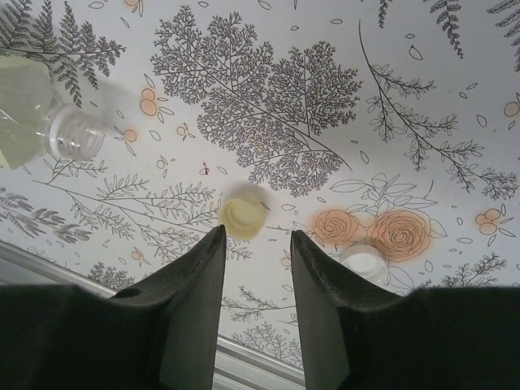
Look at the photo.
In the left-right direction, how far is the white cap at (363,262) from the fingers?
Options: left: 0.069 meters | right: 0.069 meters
right: 0.069 meters
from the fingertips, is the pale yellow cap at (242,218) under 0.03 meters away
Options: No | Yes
No
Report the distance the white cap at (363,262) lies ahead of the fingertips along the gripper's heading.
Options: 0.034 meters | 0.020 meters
0.020 meters
